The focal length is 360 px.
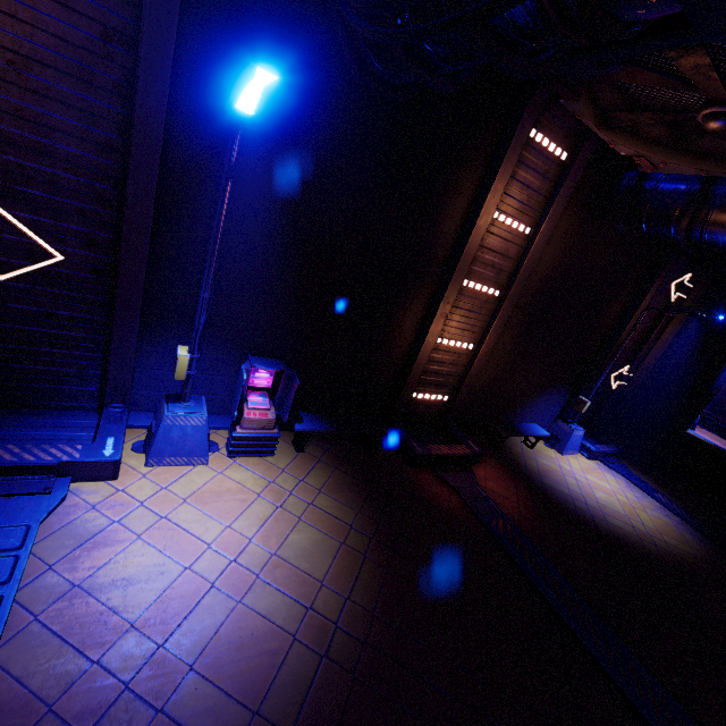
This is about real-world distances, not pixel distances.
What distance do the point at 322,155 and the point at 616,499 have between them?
1294cm

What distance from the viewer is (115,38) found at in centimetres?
483

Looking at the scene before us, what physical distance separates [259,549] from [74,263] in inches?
213

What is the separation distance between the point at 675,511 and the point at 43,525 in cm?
1662

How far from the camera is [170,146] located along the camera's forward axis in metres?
5.74

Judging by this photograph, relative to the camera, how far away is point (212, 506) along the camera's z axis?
6.19 meters

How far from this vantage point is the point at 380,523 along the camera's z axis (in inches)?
282

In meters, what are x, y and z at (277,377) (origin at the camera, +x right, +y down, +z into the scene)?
(-1.82, 0.30, 7.73)

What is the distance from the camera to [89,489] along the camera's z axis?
5.70 m

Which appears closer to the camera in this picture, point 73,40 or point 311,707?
point 311,707

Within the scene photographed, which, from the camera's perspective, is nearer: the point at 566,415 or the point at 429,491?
the point at 429,491

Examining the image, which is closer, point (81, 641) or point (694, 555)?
point (81, 641)

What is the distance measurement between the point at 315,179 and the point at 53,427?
642 cm

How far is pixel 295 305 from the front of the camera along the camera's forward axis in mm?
7867

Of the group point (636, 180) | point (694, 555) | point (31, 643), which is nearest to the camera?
point (31, 643)

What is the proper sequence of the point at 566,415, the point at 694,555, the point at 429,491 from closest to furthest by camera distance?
the point at 429,491, the point at 694,555, the point at 566,415

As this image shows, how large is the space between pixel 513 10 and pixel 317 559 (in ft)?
24.2

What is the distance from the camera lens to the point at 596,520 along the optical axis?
10.0 meters

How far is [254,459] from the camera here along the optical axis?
755 cm

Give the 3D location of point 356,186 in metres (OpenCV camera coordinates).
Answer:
(-0.12, -3.51, 7.22)

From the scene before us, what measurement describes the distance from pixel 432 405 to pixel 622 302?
8165 millimetres

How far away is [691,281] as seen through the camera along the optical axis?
13477 mm

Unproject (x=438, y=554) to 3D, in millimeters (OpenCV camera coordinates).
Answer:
(1445, 3661, 6953)
